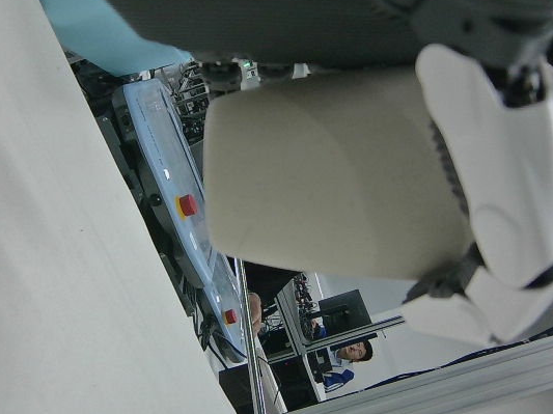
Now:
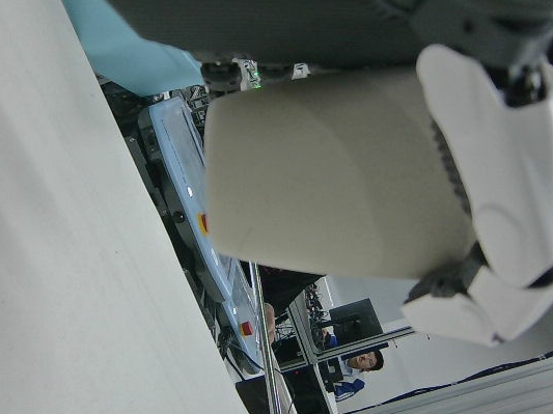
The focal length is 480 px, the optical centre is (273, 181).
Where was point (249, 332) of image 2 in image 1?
[233, 320]
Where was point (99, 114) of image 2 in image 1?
[65, 88]
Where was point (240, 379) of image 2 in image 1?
[222, 367]
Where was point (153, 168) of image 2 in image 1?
[128, 149]
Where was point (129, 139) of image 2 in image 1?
[101, 119]
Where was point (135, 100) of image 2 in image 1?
[111, 81]
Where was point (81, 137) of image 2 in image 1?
[43, 110]
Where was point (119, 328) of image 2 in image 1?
[83, 309]
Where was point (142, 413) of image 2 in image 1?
[107, 397]
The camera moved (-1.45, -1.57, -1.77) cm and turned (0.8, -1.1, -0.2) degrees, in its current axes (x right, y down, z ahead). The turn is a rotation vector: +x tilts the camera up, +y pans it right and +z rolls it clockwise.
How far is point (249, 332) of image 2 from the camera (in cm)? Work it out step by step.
Match in image 1: (233, 320)
Lens distortion: small
With the camera's turn undone = (233, 320) rotated by (-0.8, 1.1, 0.2) degrees = (242, 327)
Disparity in x = 242 - 249 = -7 px, too small to triangulate
Depth by eye ≈ 100.1 cm
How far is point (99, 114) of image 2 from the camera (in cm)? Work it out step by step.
Match in image 1: (65, 88)
Lens distortion: small
With the camera's turn undone = (65, 88) rotated by (-0.8, 1.1, 0.2) degrees = (77, 95)
Disparity in x = 77 - 99 = -22 px
Pixels from centre = 77 - 273 = -196 px
Depth = (focal length * move right - pixels from centre * move ahead) / disparity = (480 * (-1.45) - (-196) * (-1.77)) / (-22) = (-696 - 346.92) / (-22) = -1042.92 / (-22) = 47.4 cm
